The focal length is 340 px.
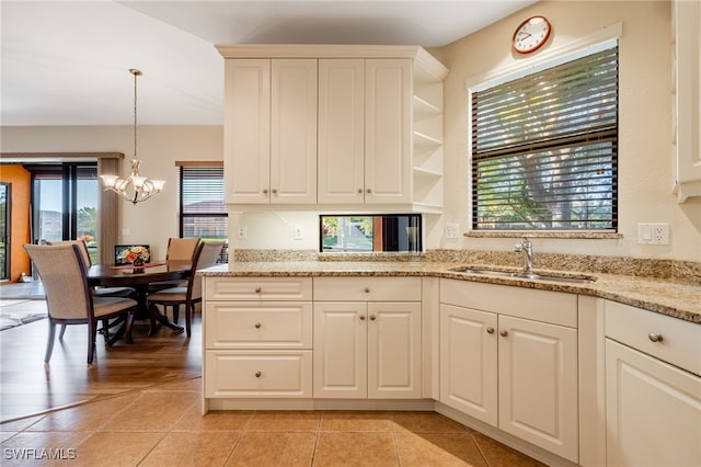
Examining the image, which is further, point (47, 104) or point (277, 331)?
point (47, 104)

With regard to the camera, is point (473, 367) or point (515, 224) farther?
point (515, 224)

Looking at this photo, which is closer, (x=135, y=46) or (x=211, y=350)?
(x=211, y=350)

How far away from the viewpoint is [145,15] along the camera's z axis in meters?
2.61

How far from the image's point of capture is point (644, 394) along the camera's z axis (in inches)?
47.4

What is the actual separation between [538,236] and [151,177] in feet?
17.9

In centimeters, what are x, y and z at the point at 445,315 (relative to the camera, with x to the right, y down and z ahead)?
(55, 47, 196)

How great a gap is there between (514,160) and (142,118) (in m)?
5.21

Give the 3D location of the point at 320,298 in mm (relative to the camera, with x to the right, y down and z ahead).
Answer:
(-183, 396, 2053)

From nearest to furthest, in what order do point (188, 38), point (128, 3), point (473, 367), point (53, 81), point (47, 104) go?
point (473, 367) → point (128, 3) → point (188, 38) → point (53, 81) → point (47, 104)

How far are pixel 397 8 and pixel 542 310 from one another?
206 centimetres

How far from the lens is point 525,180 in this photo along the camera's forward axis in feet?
7.36

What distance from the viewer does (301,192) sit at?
2.33 meters

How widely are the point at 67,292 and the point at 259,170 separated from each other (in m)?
2.17

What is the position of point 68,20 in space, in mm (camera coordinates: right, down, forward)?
(-2231, -1686, 2674)

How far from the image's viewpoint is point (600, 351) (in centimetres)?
141

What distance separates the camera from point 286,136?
2328 mm

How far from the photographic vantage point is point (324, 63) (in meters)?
2.31

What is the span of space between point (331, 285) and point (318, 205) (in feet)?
1.97

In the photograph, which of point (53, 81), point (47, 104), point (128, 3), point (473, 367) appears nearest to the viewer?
point (473, 367)

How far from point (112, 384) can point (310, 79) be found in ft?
8.80

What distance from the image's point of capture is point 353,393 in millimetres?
2053

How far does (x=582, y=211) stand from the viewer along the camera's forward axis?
2.02 metres
